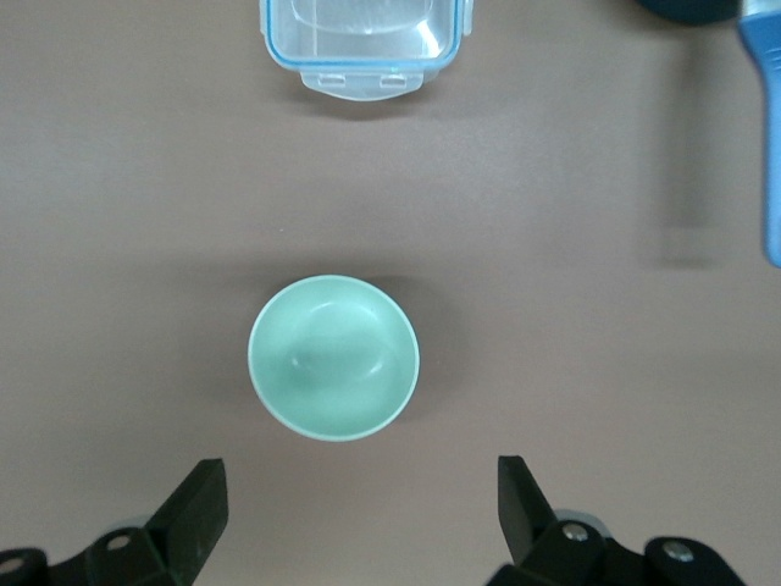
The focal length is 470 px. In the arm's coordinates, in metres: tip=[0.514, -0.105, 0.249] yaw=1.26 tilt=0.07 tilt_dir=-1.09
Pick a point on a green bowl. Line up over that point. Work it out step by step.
Green bowl: pixel (334, 357)
Going straight down, the gripper lands at: (392, 319)
Error right in the picture ≈ -0.053 m
Error up in the picture ≈ -0.039 m
Picture right, in the arm's axes = (cos(yaw), sin(yaw)) = (cos(1.26), sin(1.26)) = (0.306, 0.952)
Picture up, in the arm's axes = (-sin(yaw), cos(yaw)) = (-0.952, 0.306)
Move = error right * picture right + error up * picture up = -0.053 * (0.306, 0.952) + (-0.039) * (-0.952, 0.306) = (0.021, -0.062) m
New position = tip + move = (0.514, -0.105) + (0.021, -0.062) = (0.535, -0.167) m
Distance to move = sqrt(0.021^2 + (-0.062)^2) = 0.065 m
Lined up before moving (within 0.02 m)? 0.065 >= 0.02, so no
